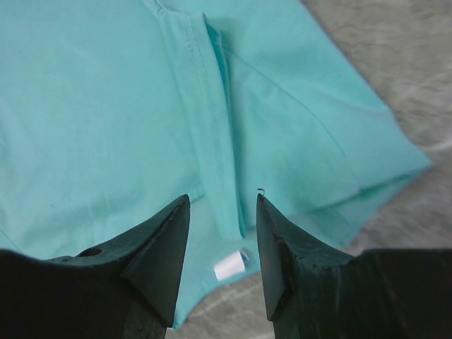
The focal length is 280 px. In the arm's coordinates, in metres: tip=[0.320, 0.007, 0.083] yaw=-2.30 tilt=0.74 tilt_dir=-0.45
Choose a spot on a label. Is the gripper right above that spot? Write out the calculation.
Label: pixel (227, 265)
Going straight down, the gripper lands at: (247, 177)
Error right in the picture ≈ -0.015 m
Error up in the picture ≈ -0.073 m
Picture right, in the arm's axes = (cos(yaw), sin(yaw)) = (cos(-2.30), sin(-2.30)) = (-0.666, -0.746)
Picture up, in the arm's axes = (-sin(yaw), cos(yaw)) = (0.746, -0.666)
Move = error right · picture right + error up · picture up = -0.015 · (-0.666, -0.746) + (-0.073) · (0.746, -0.666) = (-0.044, 0.060) m
Goal = tip + move = (0.320, 0.007) + (-0.044, 0.060) = (0.276, 0.067) m
Distance to move = √((-0.044)² + 0.060²) = 0.074 m
Lined up (within 0.02 m)? 0.074 ≥ 0.02, so no
